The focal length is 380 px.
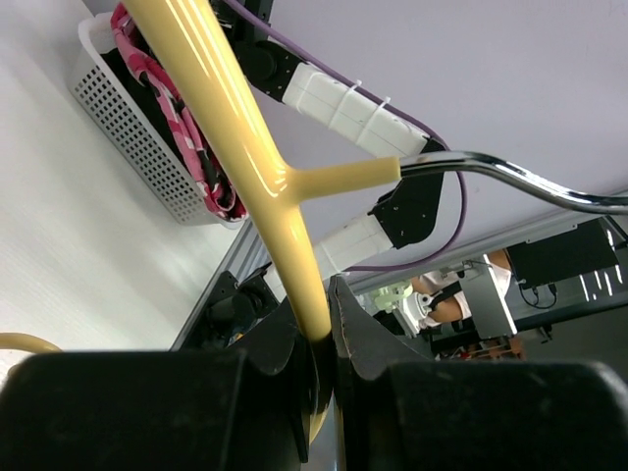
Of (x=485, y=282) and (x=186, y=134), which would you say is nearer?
(x=186, y=134)

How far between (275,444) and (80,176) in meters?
0.575

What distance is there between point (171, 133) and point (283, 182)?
1.692 feet

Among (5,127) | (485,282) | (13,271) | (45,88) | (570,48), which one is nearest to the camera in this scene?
(13,271)

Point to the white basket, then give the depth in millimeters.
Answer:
[128,132], 556 millimeters

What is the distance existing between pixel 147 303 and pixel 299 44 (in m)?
0.503

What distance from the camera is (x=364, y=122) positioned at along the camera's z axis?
45.5 cm

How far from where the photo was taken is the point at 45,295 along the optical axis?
0.430 metres

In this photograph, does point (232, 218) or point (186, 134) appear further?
point (232, 218)

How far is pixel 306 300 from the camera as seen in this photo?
9.1 centimetres

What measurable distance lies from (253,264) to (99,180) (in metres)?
0.352

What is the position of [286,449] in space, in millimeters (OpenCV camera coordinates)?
(-7, 43, 77)

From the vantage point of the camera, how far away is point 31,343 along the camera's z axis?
399 mm

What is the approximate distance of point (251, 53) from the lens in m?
0.448

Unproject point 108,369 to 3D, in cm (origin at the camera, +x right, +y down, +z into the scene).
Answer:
(-1.9, 1.2, 3.4)

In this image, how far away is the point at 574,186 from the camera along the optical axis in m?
0.744

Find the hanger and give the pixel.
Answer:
(257, 147)

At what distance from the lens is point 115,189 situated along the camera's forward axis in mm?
567

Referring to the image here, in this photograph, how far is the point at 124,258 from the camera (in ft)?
1.769
